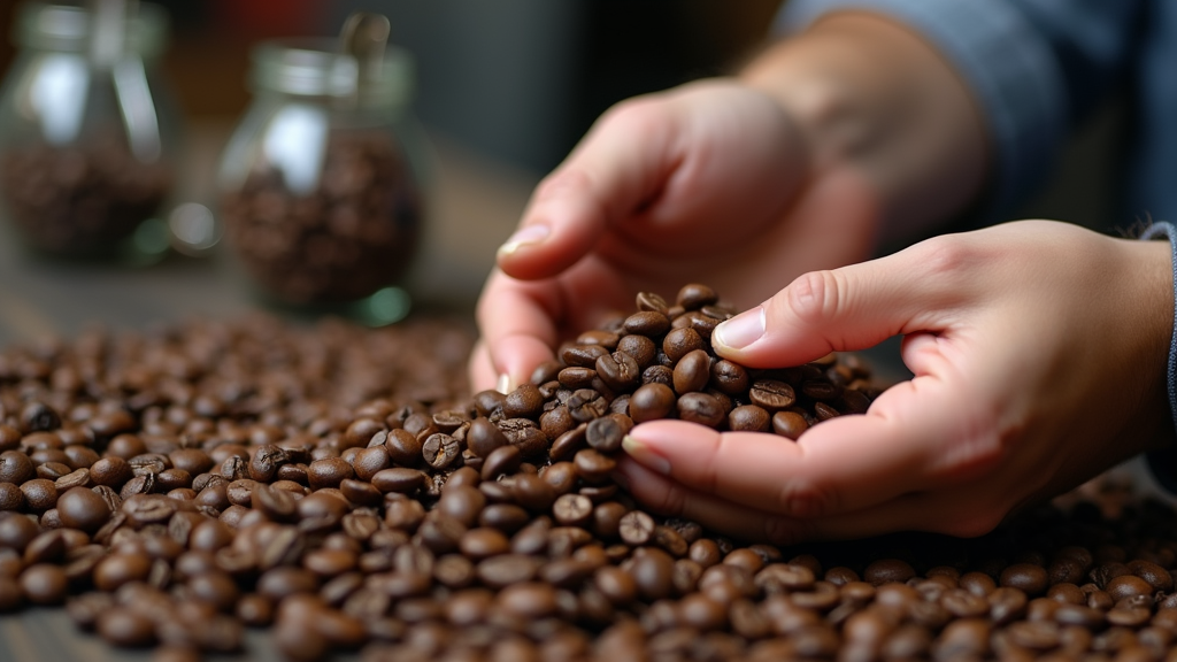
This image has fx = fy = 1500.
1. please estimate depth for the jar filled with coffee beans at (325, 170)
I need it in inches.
24.7 in
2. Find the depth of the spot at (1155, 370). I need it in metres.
0.473 m
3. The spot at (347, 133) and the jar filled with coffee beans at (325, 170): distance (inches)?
0.8 in
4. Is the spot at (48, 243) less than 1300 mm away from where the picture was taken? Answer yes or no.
yes
